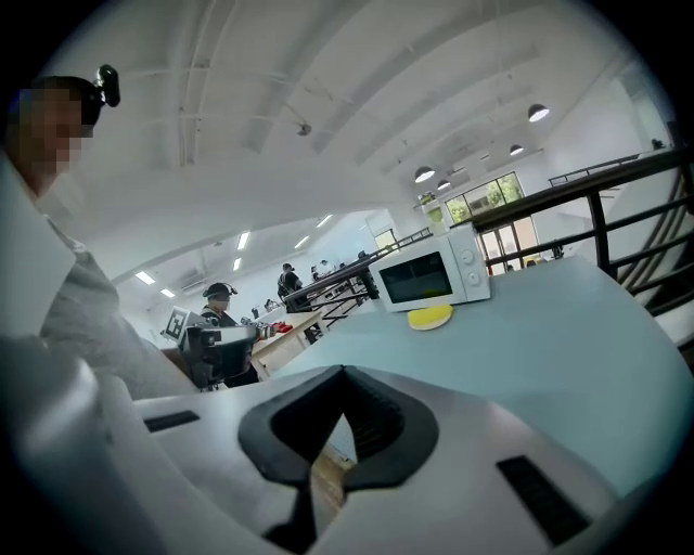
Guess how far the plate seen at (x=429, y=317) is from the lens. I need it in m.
0.521m
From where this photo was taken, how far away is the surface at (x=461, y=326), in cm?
41.7cm
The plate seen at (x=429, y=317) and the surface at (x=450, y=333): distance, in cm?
10.7cm
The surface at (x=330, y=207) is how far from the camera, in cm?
315.5cm
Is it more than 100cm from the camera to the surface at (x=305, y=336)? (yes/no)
yes
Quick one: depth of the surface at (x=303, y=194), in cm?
276.9cm
